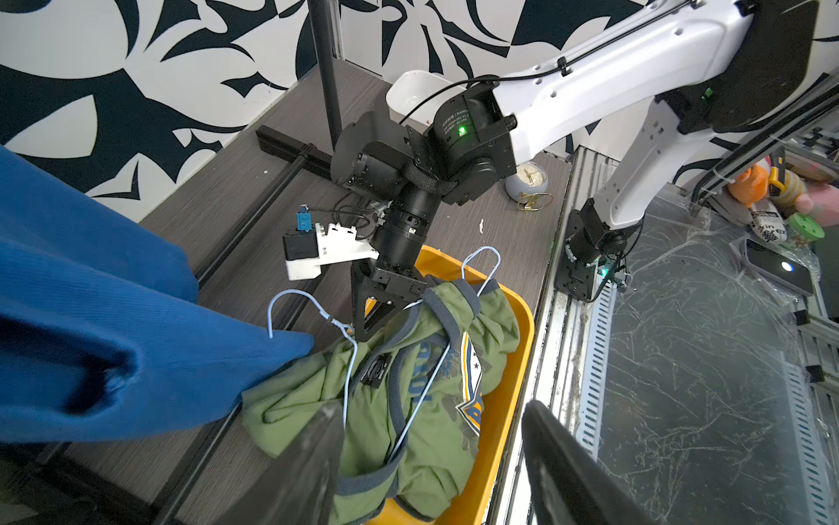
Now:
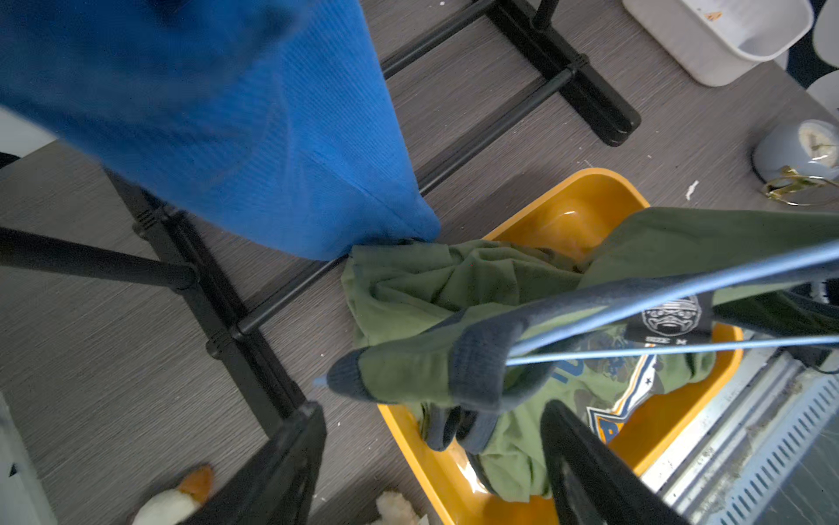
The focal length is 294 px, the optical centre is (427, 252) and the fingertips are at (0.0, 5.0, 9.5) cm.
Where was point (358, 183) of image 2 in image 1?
[215, 358]
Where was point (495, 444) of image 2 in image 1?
[403, 475]
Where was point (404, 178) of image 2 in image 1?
[248, 336]
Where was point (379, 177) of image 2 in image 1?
[229, 346]
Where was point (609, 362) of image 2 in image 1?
[442, 369]
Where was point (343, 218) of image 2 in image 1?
[218, 383]
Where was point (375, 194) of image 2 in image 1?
[232, 356]
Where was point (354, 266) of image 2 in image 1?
[245, 409]
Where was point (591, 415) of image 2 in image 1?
[460, 411]
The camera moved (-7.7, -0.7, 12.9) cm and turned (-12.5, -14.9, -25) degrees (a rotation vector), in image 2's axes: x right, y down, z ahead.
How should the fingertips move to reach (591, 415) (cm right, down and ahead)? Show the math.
Match in image 1: (460, 411)
Lens distortion: small
With the camera's turn undone = (460, 411) rotated by (12.5, 14.9, 25) degrees = (477, 356)
Parallax in x = 477 - 591 = -114 px
Pixels from centre = 477 - 427 = 50 px
Depth = (focal length * move right - pixels from centre * move ahead) / parallax = (294 * (-7.7) - 50 * 12.9) / (-114) = (-2263.8 - 645) / (-114) = -2908.8 / (-114) = 25.5 cm
Right of the camera ≈ 14.3 cm
Down from the camera ≈ 13.3 cm
From the fingertips = (right, down, depth) - fingertips = (14.3, 13.3, 25.5) - (0.0, 5.0, 9.5) = (14.3, 8.3, 16.0) cm
Between the fingers? no
